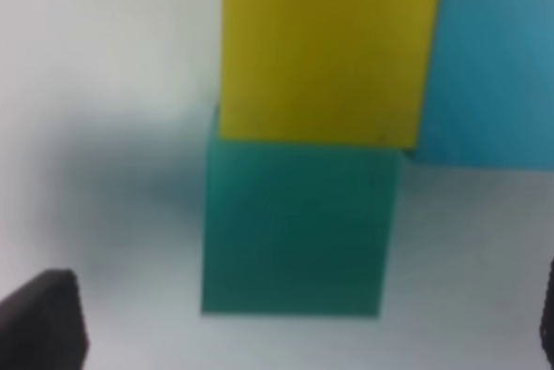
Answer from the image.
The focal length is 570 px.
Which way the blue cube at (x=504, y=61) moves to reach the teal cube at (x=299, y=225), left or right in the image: left.
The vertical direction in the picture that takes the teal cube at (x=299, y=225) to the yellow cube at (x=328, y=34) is up.
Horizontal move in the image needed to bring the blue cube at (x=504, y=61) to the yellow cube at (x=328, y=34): left.
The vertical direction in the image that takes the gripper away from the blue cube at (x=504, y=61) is down.
